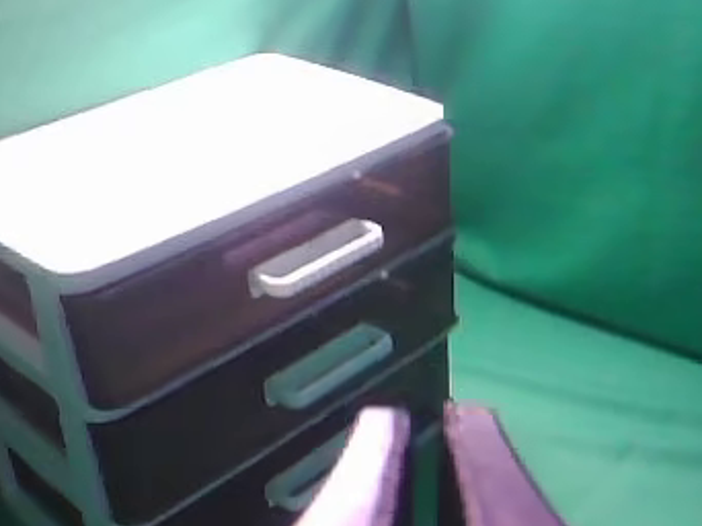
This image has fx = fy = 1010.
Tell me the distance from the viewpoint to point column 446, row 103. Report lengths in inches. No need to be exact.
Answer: 42 in
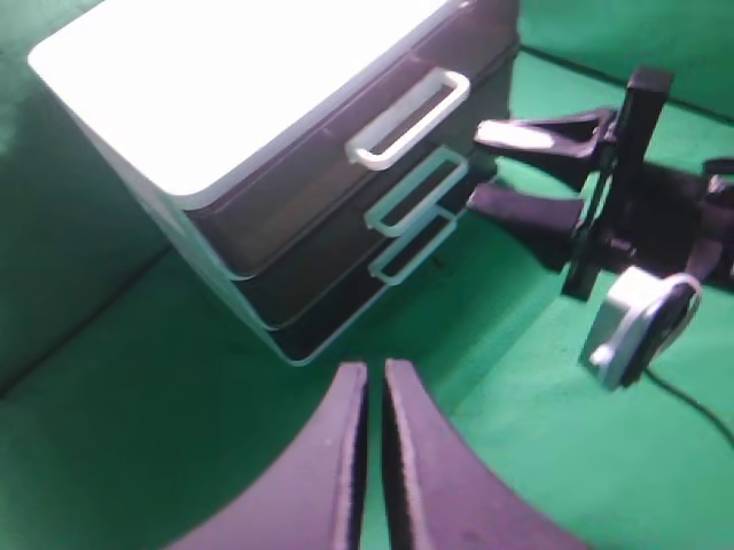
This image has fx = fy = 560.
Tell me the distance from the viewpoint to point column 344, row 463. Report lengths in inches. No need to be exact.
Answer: 3 in
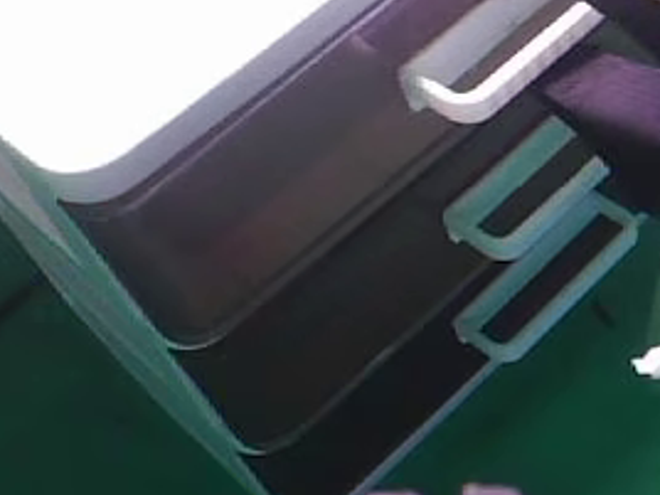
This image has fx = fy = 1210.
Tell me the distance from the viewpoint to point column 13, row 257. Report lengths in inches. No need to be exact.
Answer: 28 in
